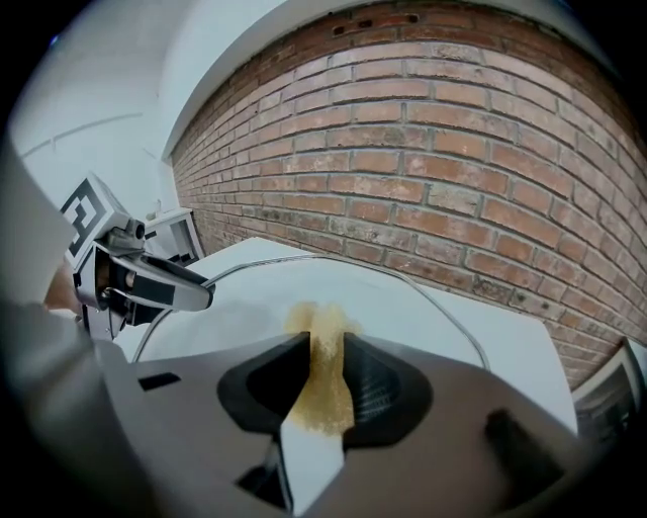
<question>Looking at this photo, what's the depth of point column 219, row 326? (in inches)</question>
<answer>7.5 in.</answer>
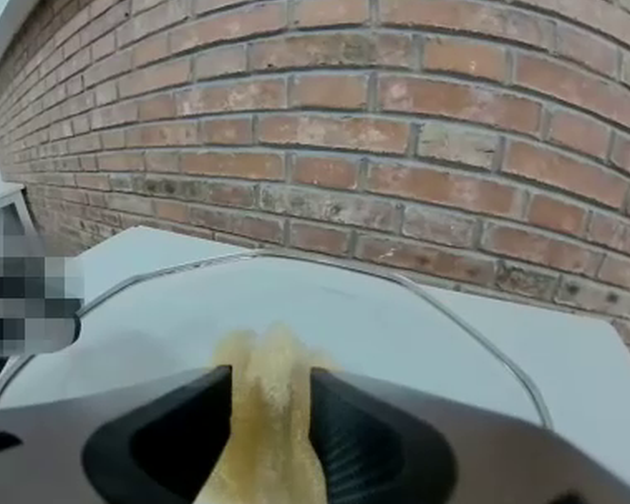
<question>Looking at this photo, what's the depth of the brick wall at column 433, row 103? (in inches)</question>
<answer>12.0 in.</answer>
